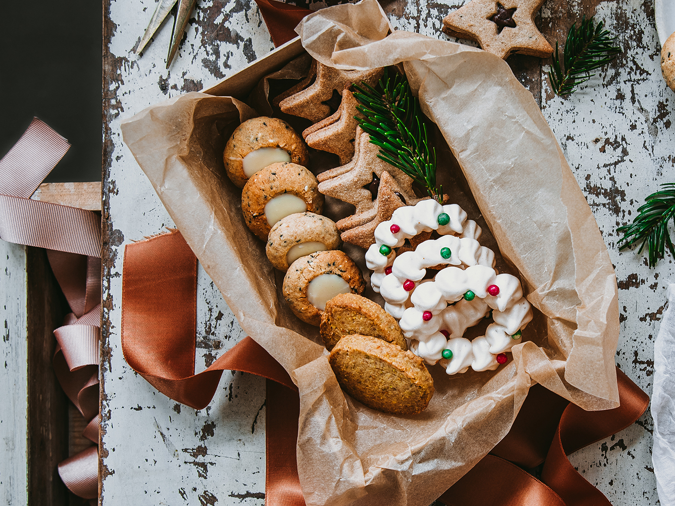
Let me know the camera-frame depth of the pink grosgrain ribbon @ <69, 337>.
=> The camera is separated from the pink grosgrain ribbon @ <69, 337> by 68.3 cm.
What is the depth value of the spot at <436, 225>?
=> The spot at <436, 225> is at a depth of 57.6 cm.
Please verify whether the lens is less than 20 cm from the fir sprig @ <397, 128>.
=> No
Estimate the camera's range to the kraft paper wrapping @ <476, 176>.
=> Relative to the camera, the kraft paper wrapping @ <476, 176> sits at a depth of 56.5 cm.
